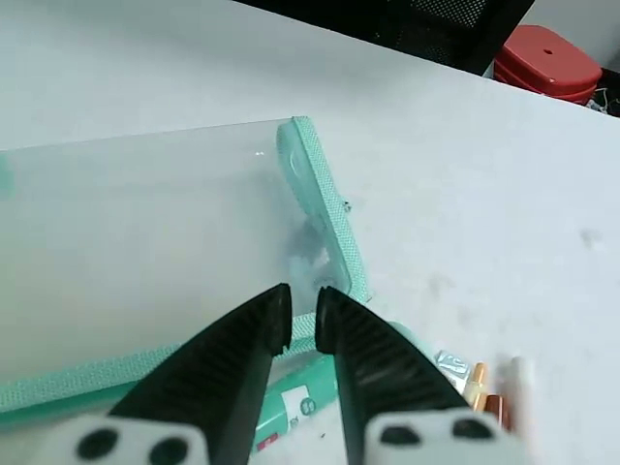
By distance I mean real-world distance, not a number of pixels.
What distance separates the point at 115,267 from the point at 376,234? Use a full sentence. The vector from the point at 115,267 to the point at 376,234 has a length of 14.5cm.
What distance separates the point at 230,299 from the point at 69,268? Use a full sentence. Measured in 3D, the distance from the point at 230,299 to the point at 69,268 is 7.9cm.
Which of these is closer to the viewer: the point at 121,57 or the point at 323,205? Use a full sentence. For the point at 121,57 versus the point at 323,205, closer to the camera is the point at 323,205.
